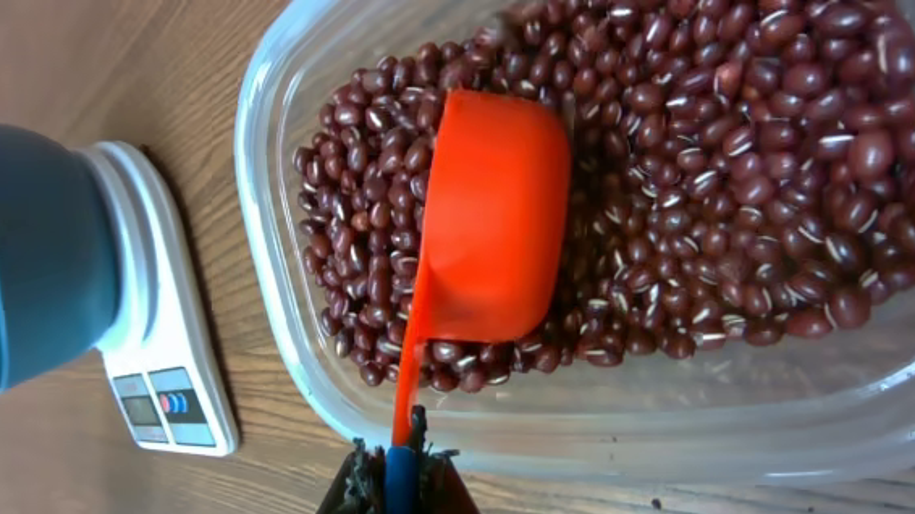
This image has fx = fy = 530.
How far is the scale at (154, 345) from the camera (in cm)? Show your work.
True size: about 21.3 cm
Opposite edges: (101, 142), (183, 451)
Size in pixels = sqrt((183 - 101)^2 + (451 - 142)^2) = 320 px
Distance = focal length * true size / size in pixels = 530 * 21.3 / 320 = 35.3 cm
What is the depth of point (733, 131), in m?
0.11
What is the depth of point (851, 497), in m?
0.13
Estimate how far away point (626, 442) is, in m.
0.10
